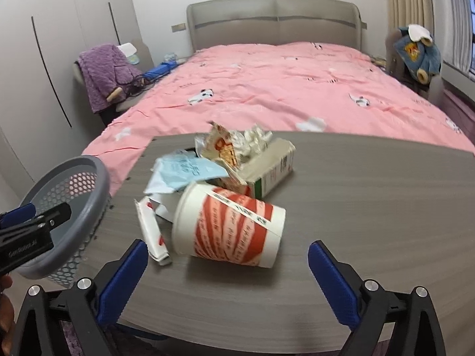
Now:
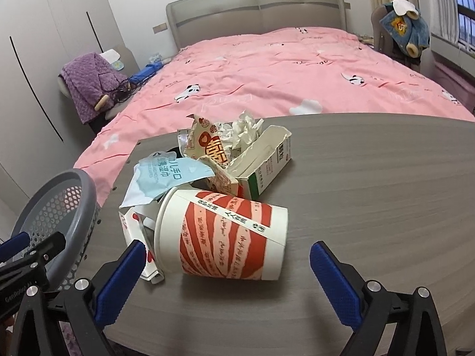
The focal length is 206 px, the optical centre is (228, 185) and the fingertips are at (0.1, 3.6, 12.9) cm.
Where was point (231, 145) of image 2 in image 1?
[242, 152]
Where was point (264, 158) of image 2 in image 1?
[269, 167]
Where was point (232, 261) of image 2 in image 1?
[237, 246]
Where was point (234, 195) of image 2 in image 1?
[242, 194]
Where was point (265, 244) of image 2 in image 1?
[266, 235]
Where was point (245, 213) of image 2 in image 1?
[252, 208]
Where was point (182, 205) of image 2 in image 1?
[201, 196]
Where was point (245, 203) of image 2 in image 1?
[252, 200]
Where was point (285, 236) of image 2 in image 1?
[282, 231]
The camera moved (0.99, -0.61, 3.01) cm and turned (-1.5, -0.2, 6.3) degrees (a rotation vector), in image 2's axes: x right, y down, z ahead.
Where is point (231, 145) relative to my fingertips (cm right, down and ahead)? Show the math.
Same point in image 1: (242, 152)
Lens distortion: small
Corrected for the turn = (242, 152) rotated by (1.5, 0.2, -6.3) degrees = (239, 145)
Shift in x = 239 - 231 = 8 px, too small to triangulate
Depth ≈ 21.6 cm
Right of the camera = (x - centre x) * depth / focal length = (231 - 228) * 21.6 / 206 = 0.3 cm
Down from the camera = (y - centre y) * depth / focal length = (145 - 185) * 21.6 / 206 = -4.2 cm
Offset = (right, down, depth) - fingertips = (0.3, -4.2, 21.6) - (0.1, 3.6, 12.9) = (0.2, -7.8, 8.7) cm
Between the fingers? no
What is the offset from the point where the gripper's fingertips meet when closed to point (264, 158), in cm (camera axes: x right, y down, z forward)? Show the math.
Same point in image 1: (269, 167)
Lens distortion: small
Corrected for the turn = (269, 167) rotated by (1.5, 0.2, -6.3) degrees = (267, 157)
Shift in x = 267 - 264 = 3 px, too small to triangulate
Depth ≈ 18.9 cm
Right of the camera = (x - centre x) * depth / focal length = (264 - 228) * 18.9 / 206 = 3.3 cm
Down from the camera = (y - centre y) * depth / focal length = (158 - 185) * 18.9 / 206 = -2.5 cm
Offset = (right, down, depth) - fingertips = (3.3, -2.5, 18.9) - (0.1, 3.6, 12.9) = (3.2, -6.1, 6.0) cm
Between the fingers? no
